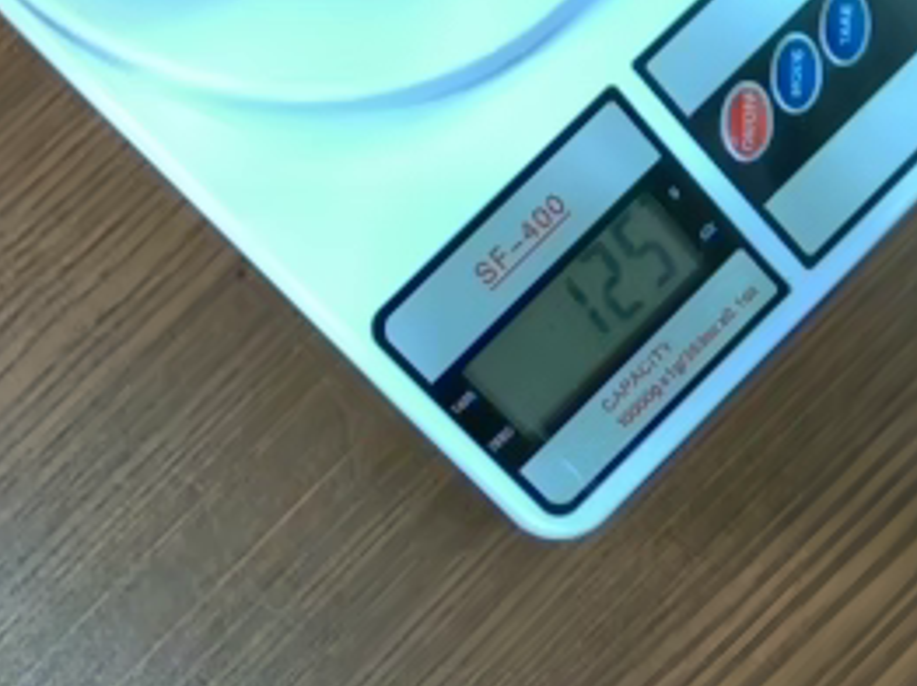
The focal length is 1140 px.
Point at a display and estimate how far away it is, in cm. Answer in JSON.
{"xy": [589, 313], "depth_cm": 22.7}
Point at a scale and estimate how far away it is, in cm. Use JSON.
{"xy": [558, 134], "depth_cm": 22.1}
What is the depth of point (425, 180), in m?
0.217
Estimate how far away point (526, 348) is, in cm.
22.5
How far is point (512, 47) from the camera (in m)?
0.212
